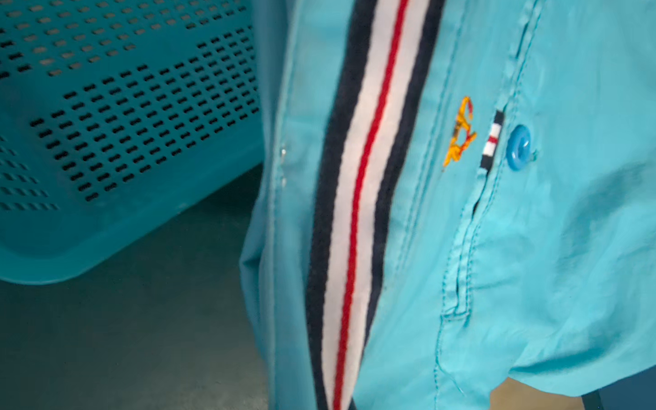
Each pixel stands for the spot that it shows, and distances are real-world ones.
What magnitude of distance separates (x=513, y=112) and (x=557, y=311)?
0.405 feet

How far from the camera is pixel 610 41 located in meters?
0.176

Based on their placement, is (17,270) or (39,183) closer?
(17,270)

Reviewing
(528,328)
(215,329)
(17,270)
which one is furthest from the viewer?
(215,329)

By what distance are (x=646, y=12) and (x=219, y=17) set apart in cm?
34.2

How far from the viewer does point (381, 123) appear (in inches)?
2.76

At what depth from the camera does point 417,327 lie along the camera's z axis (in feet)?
0.463

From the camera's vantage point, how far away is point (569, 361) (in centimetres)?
21.7

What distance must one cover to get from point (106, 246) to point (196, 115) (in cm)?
16.3

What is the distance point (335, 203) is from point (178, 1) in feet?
1.105

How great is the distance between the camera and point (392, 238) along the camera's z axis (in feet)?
0.274

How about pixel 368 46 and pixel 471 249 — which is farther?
pixel 471 249

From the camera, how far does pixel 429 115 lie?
7.9 cm

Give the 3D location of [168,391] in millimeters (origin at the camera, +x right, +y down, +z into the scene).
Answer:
(-135, 147, 252)

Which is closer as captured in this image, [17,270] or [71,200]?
[17,270]

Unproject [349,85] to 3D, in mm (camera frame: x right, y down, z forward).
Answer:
(4, -23, 64)

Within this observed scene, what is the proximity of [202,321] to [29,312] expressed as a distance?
0.123 meters

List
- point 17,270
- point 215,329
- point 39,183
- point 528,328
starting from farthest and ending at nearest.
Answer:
point 215,329 > point 39,183 > point 528,328 > point 17,270

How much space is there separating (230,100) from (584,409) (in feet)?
2.481

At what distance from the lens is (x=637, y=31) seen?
0.182 meters

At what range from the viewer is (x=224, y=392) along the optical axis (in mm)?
272

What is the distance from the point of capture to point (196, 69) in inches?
11.97

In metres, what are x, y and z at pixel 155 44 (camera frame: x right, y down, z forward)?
(-0.163, -0.142, 0.288)
